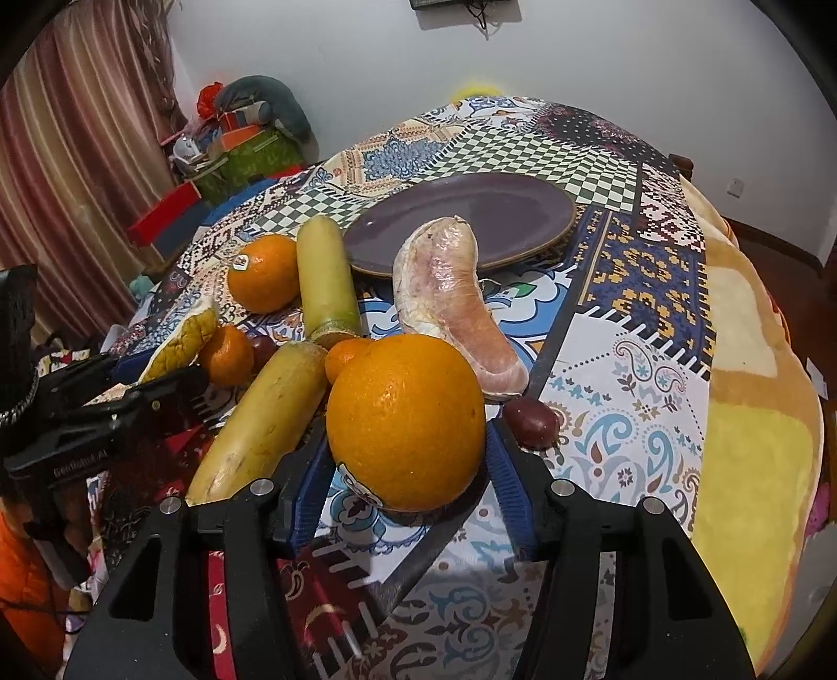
1. Is the width of the orange at x=405, y=414 small enough for fingers that open to 3.2 centimetres?
no
2. is the dark round plate at x=516, y=216 down or up from the orange at x=405, y=414 in the frame
up
3. is the orange at x=405, y=414 closer to the camera than the dark round plate at x=516, y=216 or farther? one word please
closer
